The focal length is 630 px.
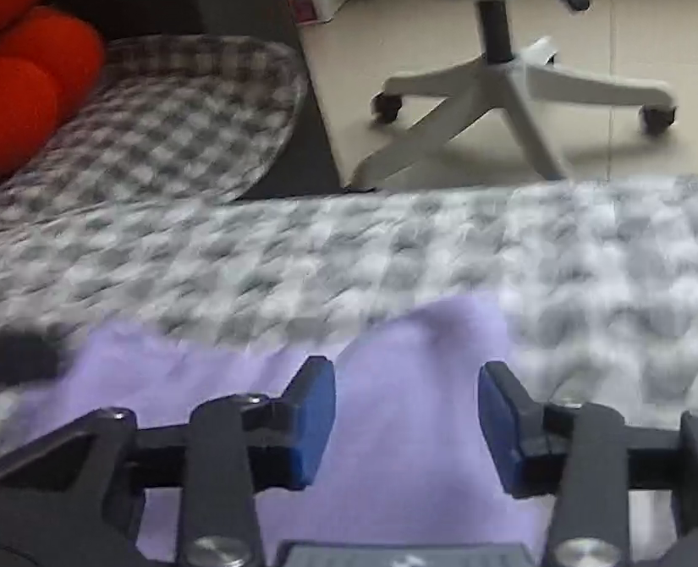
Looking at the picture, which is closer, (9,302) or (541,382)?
(541,382)

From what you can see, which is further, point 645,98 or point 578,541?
point 645,98

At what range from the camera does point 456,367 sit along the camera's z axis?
201 millimetres

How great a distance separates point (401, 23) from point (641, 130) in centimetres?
89.2

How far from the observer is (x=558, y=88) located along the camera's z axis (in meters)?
0.951

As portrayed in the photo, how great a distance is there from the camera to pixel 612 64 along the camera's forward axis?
3.964ft

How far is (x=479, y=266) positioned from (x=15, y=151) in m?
0.444

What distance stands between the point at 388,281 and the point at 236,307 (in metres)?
0.070

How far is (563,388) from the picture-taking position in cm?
20.4

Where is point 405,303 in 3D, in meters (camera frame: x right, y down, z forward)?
(0.023, 0.008, 0.259)

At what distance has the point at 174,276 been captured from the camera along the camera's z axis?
316 millimetres

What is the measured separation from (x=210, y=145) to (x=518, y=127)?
0.520 metres

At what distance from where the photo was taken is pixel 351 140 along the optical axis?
122.0cm

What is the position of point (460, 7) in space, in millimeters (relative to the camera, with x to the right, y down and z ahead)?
(311, -783, 1650)

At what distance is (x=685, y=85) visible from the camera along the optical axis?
1074 mm

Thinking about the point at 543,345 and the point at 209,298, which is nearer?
the point at 543,345

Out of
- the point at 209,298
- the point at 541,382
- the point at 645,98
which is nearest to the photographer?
the point at 541,382

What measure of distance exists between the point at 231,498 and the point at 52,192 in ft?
1.578

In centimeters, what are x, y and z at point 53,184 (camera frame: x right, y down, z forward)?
(-25.1, -7.8, 48.6)

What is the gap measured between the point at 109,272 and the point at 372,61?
129.2 centimetres

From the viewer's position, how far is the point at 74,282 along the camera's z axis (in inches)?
13.01

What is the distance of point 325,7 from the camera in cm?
182.1

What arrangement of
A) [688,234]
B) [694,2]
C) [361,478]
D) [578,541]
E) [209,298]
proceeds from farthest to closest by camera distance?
1. [694,2]
2. [209,298]
3. [688,234]
4. [361,478]
5. [578,541]
